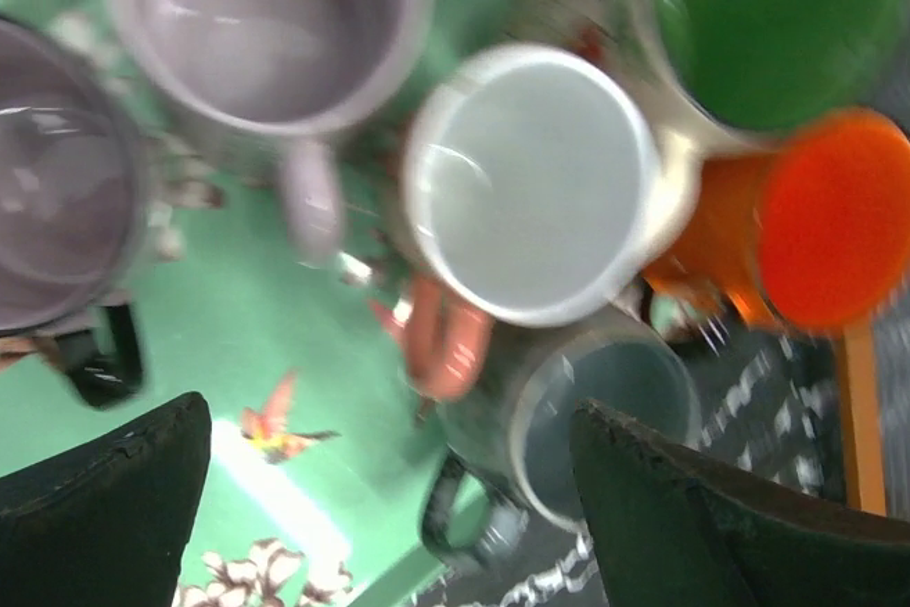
1. After a top-bottom mirror of this image, would the lilac mug @ 276,72 sit in the left or right half?
left
2. If the photo were mistakenly rotated 180 degrees and then flipped top-to-bottom, which side of centre would the orange mug @ 798,245 be on, left or right?
left
3. Pushed sideways the short way to the frame's border, which border does the orange mug @ 798,245 hit, left or right?
right
